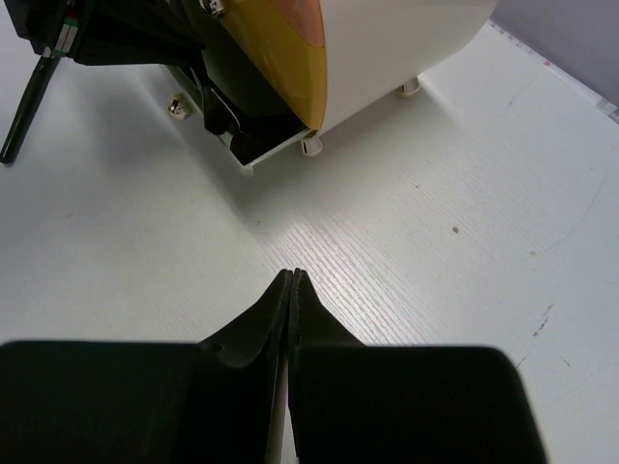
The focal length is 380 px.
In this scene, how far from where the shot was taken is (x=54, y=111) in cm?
40.9

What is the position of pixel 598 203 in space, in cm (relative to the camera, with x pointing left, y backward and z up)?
(-28.2, -36.7, 3.4)

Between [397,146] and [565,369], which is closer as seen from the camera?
[565,369]

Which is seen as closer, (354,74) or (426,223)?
(354,74)

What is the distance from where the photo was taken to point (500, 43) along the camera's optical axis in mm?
430

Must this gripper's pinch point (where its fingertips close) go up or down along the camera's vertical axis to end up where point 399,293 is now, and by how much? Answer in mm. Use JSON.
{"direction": "down", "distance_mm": 34}

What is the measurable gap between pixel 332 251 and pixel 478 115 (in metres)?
0.218

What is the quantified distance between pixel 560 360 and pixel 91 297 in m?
0.420

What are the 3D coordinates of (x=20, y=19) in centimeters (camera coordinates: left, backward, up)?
(16.6, -21.6, 12.5)

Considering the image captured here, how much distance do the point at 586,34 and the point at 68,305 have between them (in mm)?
583

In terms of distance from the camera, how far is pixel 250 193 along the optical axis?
0.374 metres

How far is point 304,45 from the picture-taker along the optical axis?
21.8cm

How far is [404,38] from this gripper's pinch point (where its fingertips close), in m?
0.193

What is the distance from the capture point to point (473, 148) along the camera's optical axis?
1.269 feet

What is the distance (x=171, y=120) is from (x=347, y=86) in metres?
0.228

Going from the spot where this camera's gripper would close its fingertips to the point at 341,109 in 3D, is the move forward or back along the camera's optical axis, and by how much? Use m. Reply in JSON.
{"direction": "forward", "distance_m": 0.132}

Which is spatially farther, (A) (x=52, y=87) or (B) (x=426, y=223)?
(A) (x=52, y=87)

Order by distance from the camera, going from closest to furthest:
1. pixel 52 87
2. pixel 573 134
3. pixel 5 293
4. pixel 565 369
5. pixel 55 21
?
1. pixel 55 21
2. pixel 565 369
3. pixel 5 293
4. pixel 573 134
5. pixel 52 87

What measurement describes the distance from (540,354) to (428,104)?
0.266 m

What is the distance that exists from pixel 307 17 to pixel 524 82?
0.323 m

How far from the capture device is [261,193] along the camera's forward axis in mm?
374

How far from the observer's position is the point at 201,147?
0.391 m

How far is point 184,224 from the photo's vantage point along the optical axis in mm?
365

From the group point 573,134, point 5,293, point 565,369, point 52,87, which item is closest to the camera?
point 565,369

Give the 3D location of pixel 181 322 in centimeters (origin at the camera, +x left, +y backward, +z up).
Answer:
(11.4, -33.6, -7.5)

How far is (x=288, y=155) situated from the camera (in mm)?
387

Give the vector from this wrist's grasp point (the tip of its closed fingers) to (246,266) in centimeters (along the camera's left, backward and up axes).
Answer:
(5.3, -20.2, -1.0)
